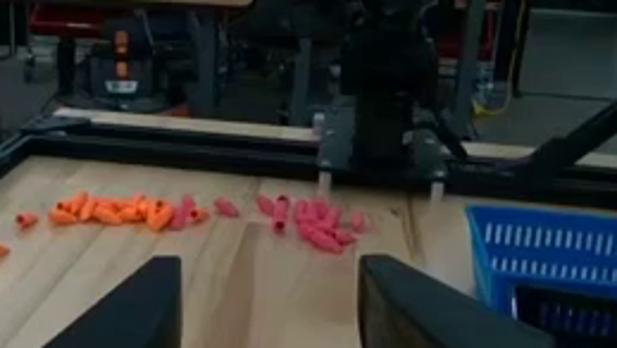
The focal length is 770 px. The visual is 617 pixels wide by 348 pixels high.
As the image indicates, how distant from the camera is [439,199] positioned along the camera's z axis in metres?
0.754

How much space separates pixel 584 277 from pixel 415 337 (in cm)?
54.2

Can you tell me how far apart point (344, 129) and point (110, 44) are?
6.894ft

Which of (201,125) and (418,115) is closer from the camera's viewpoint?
(418,115)

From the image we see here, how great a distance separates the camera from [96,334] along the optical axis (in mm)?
76

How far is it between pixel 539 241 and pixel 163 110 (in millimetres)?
2142

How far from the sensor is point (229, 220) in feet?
2.204

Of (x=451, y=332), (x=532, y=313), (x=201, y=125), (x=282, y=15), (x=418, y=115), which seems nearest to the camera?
(x=451, y=332)

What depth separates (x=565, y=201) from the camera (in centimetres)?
76.4

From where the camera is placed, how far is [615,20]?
5.519 m

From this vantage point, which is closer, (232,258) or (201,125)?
(232,258)

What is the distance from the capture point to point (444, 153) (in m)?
0.811

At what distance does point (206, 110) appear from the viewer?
278.1 cm

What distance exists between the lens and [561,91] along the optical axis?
13.778 ft

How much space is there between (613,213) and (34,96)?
314.3 centimetres

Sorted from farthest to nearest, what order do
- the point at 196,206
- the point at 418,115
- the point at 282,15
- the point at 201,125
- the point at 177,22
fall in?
the point at 177,22, the point at 201,125, the point at 418,115, the point at 196,206, the point at 282,15

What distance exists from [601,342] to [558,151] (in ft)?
1.032

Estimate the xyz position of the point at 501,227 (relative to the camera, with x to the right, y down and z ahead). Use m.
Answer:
(0.139, 0.039, 0.588)

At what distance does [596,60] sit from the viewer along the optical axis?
4.860m

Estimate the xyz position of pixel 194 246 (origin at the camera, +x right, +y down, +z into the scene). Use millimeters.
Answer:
(-93, 58, 612)

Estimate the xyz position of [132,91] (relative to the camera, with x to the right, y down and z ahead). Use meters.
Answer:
(-0.604, -0.280, 2.580)

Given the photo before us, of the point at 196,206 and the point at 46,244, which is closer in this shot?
the point at 46,244

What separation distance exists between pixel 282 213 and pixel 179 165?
153 mm
